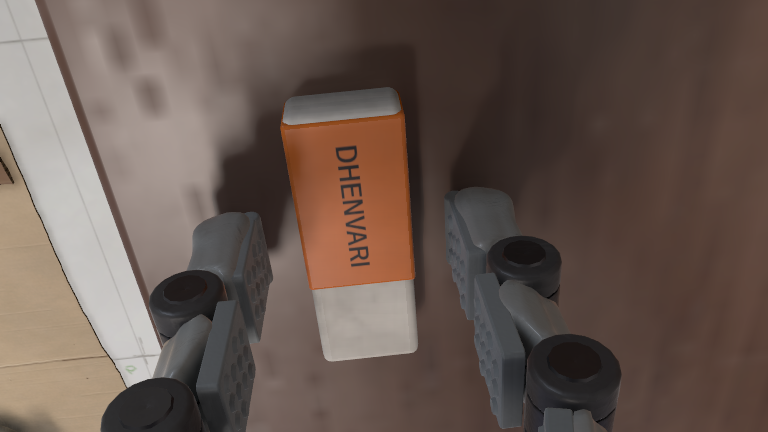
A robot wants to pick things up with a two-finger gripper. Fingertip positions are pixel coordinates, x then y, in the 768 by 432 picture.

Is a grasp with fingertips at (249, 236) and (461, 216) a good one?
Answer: No

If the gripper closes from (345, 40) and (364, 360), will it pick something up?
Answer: Yes

